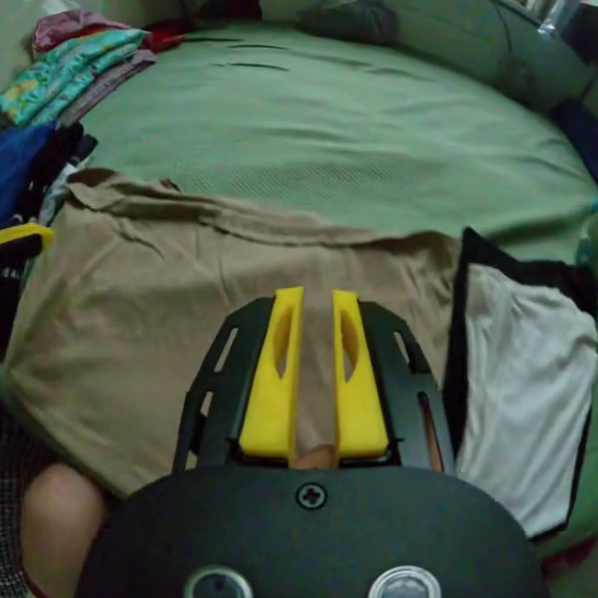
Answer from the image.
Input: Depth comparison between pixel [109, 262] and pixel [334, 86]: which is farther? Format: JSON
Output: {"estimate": "pixel [334, 86]"}
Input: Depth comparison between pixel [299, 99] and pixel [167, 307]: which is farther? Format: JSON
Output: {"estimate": "pixel [299, 99]"}
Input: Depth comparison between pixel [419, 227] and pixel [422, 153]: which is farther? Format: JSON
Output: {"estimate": "pixel [422, 153]"}
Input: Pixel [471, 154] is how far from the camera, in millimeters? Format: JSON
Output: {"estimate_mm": 429}
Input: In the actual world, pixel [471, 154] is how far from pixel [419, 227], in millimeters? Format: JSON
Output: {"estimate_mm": 307}
